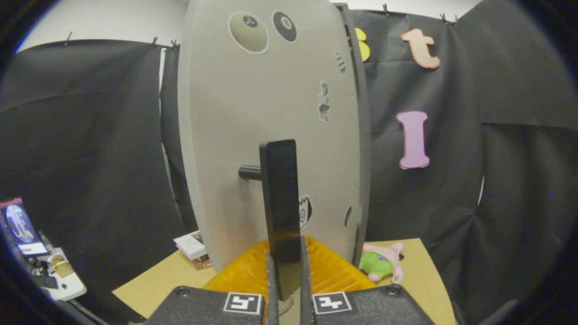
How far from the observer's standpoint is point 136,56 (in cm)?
80.6

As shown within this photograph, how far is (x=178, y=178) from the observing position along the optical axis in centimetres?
107.2

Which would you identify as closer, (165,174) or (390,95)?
(390,95)

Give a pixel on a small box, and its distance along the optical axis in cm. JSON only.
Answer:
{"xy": [192, 246], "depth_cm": 68.1}

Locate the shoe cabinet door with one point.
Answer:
(266, 119)

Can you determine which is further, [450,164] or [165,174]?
[165,174]

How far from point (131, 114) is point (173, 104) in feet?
0.917

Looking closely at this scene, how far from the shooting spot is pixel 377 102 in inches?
32.74

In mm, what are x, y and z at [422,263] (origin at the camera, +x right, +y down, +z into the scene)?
(564, 489, 605)

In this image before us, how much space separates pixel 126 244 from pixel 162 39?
1563mm

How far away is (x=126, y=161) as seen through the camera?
862 millimetres

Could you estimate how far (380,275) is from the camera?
52.2 centimetres

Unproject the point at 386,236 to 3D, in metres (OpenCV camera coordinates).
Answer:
(0.521, 0.455, 0.924)

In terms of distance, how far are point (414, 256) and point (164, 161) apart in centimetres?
145.3

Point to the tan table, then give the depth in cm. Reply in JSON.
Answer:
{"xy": [160, 289], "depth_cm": 48.8}

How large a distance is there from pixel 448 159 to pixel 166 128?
156.6cm

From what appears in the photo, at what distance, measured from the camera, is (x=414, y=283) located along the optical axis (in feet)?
1.607

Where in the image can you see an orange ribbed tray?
(329, 266)

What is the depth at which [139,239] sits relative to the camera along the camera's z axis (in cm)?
87.1

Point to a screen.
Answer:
(23, 232)

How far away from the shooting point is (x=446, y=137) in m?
0.750
